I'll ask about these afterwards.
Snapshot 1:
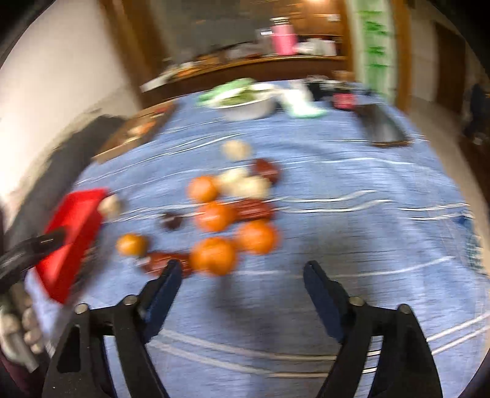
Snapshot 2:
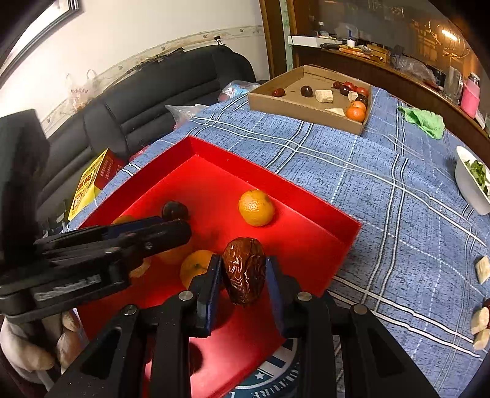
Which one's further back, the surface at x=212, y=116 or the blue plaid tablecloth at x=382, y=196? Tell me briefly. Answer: The surface at x=212, y=116 is farther.
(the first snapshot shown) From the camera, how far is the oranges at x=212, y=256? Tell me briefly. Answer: 0.16 m, roughly.
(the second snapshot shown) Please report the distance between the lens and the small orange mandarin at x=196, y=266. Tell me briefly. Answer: About 0.13 m from the camera.
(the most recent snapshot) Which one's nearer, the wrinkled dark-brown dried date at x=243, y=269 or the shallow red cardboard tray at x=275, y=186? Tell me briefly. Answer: The wrinkled dark-brown dried date, by the look of it.
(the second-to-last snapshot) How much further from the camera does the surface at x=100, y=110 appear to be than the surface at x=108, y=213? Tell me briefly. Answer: Roughly 0.82 m.
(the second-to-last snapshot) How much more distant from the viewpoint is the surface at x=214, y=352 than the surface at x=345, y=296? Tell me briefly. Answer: 0.05 m farther.
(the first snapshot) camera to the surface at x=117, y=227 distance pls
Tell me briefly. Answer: Its depth is about 0.25 m.
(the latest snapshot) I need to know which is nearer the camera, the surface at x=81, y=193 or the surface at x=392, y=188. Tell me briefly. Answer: The surface at x=392, y=188 is in front.
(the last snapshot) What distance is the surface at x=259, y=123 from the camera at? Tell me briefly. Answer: I'd say 0.29 m.
